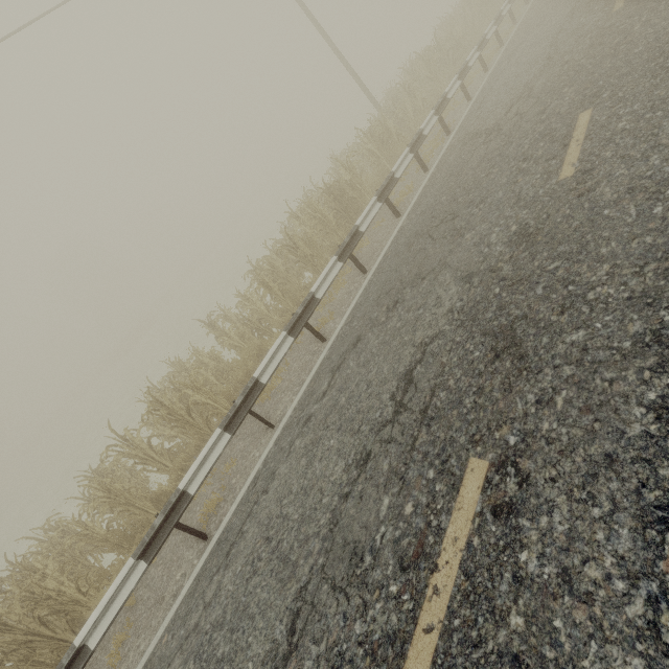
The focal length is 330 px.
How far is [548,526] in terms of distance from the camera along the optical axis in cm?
229

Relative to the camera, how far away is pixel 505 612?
2154mm

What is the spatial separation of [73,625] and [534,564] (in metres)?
7.55

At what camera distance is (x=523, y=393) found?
9.87ft

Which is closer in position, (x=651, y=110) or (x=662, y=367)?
(x=662, y=367)

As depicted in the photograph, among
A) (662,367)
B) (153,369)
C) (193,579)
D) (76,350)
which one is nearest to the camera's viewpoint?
(662,367)

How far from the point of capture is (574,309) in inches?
126

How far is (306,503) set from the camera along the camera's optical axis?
4.04 metres

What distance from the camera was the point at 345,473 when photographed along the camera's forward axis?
3.90 m

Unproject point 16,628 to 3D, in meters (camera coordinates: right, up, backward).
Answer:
(-5.00, -4.63, -5.26)

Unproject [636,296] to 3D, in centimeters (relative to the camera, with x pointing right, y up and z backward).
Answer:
(260, 33, -288)

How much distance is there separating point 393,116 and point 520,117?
25.3 feet

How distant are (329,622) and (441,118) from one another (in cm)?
1177

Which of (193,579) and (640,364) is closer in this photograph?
(640,364)

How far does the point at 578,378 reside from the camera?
9.08 ft

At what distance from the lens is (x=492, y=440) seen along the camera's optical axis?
2922 millimetres

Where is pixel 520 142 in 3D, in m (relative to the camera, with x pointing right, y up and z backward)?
(3.41, 3.53, -6.15)

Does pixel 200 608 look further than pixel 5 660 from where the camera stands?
No

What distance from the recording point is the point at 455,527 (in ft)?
8.79

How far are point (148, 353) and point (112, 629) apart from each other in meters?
31.6

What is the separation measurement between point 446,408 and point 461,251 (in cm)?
279

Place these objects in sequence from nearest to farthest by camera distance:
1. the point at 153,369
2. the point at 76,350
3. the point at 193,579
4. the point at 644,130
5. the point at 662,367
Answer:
the point at 662,367 → the point at 644,130 → the point at 193,579 → the point at 153,369 → the point at 76,350
